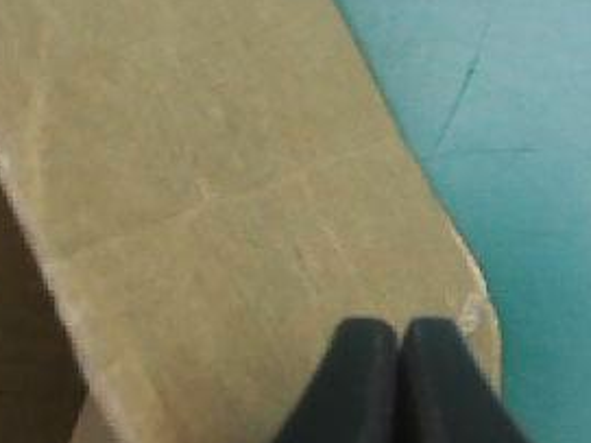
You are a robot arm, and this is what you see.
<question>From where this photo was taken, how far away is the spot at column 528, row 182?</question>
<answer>11.1 inches from the camera.</answer>
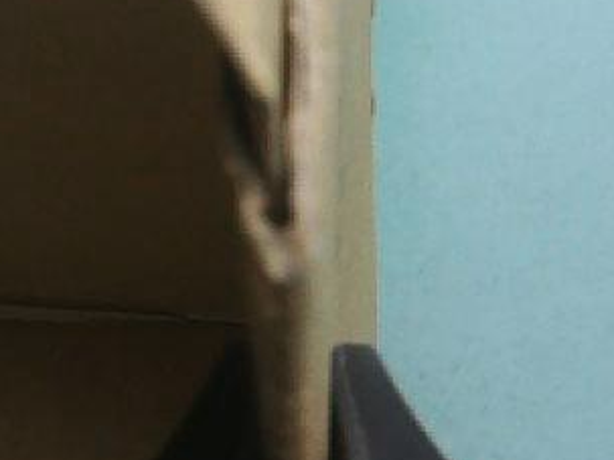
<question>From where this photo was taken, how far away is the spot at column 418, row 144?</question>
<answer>11.9 inches from the camera.</answer>
